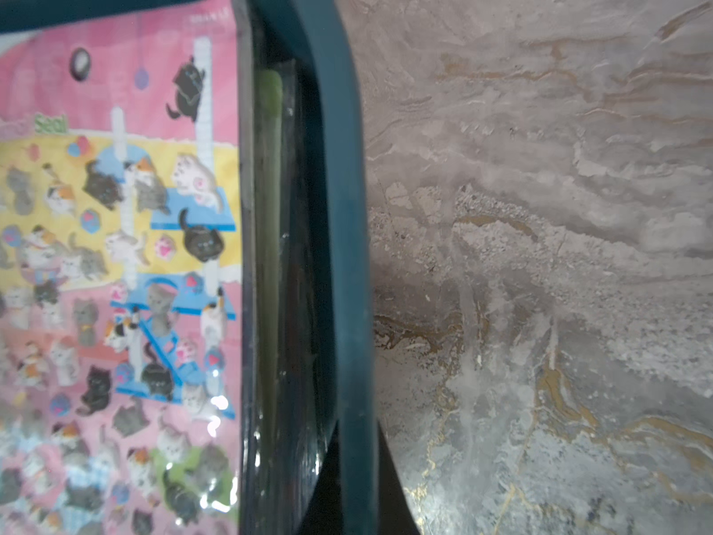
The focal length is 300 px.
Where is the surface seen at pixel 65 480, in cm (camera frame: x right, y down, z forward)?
(-9.9, 6.8, 10.4)

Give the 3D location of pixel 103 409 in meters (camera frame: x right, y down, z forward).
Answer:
(-0.080, 0.042, 0.096)

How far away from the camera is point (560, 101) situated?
15.1 cm

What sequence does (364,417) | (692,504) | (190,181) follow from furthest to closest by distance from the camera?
(692,504) > (190,181) > (364,417)

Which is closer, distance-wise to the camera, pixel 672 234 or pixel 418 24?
pixel 672 234

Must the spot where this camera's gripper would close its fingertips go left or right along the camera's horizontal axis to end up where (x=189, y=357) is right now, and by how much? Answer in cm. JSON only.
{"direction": "left", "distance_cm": 4.9}

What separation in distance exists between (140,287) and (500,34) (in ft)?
0.662

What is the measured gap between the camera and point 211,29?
0.073 m

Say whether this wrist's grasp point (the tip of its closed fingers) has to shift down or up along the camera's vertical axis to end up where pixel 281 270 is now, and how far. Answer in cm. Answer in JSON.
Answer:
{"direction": "up", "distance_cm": 4.9}

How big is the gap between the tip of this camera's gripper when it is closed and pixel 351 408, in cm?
4.6

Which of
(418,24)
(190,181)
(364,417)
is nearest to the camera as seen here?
(364,417)

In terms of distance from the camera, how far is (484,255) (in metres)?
0.156

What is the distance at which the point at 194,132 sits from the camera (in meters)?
0.075

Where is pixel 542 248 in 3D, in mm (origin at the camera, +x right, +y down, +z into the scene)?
(94, -9, 148)

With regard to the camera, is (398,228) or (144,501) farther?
(398,228)

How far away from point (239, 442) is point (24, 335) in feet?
0.272

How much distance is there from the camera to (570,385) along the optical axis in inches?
5.56

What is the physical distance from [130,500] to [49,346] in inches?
2.10

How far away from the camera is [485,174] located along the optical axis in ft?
0.518

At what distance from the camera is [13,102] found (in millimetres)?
92

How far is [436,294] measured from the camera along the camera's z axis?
16.1cm

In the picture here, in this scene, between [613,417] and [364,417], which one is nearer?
[364,417]

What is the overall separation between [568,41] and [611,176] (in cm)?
7.0

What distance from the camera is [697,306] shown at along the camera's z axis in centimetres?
13.0

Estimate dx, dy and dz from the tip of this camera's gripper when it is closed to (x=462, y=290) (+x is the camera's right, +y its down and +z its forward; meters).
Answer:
(0.054, -0.038, 0.062)

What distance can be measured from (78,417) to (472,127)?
203 millimetres

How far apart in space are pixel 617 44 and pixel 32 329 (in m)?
0.270
